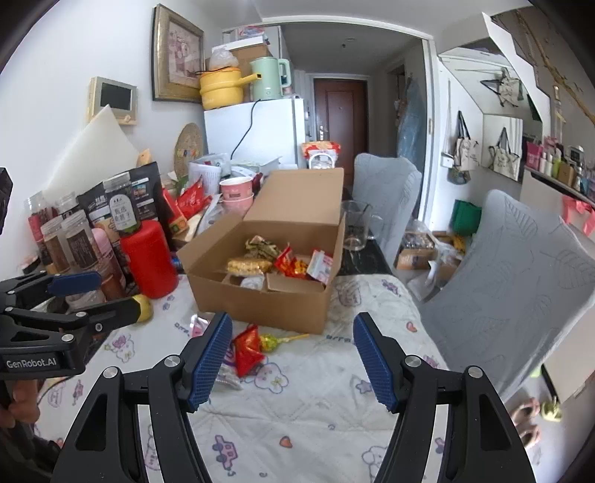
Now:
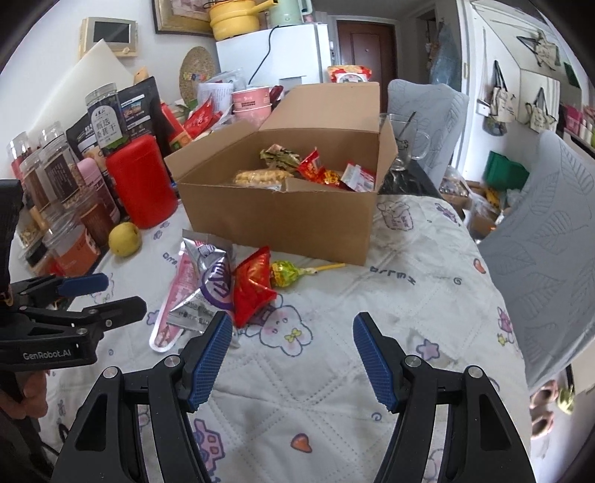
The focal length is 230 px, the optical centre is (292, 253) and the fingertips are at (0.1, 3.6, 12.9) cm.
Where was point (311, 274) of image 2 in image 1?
[286, 342]
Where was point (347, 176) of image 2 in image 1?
[312, 266]
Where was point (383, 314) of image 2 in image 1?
[333, 366]
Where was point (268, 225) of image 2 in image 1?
[256, 310]
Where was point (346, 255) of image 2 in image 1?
[310, 328]
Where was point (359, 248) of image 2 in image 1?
[318, 323]
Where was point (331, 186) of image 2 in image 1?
[299, 277]
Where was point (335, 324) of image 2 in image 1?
[303, 374]
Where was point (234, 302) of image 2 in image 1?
[236, 361]
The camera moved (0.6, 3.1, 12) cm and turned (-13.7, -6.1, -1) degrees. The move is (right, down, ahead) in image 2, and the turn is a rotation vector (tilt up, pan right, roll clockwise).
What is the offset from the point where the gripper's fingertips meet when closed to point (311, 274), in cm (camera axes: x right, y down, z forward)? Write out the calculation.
Match in image 1: (286, 342)
Lens distortion: small
Corrected for the turn = (286, 342) rotated by (13.7, 6.1, 1) degrees = (309, 283)
Parallax in y = 283 − 274 = 9 px, too small to triangulate
Estimated depth ≈ 23.3 cm
Right of the camera = (x − centre x) × depth ÷ focal length = (311 − 292) × 23.3 ÷ 230 = 1.9 cm
Down from the camera = (y − centre y) × depth ÷ focal length = (274 − 253) × 23.3 ÷ 230 = 2.1 cm
From the fingertips = (right, down, depth) − fingertips = (1.9, 2.1, 23.3) − (0.1, 3.6, 12.9) = (1.8, -1.5, 10.4) cm
Would the fingertips close on that exact spot? no
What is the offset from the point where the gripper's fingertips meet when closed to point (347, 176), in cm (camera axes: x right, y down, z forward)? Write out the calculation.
Match in image 1: (312, 266)
Lens distortion: too large to triangulate
Estimated depth ≈ 30.0 cm
Right of the camera ≈ 7.5 cm
Down from the camera ≈ -10.7 cm
From the fingertips = (right, down, depth) − fingertips = (7.5, -10.7, 30.0) − (0.1, 3.6, 12.9) = (7.4, -14.3, 17.1) cm
Would the fingertips close on that exact spot? no
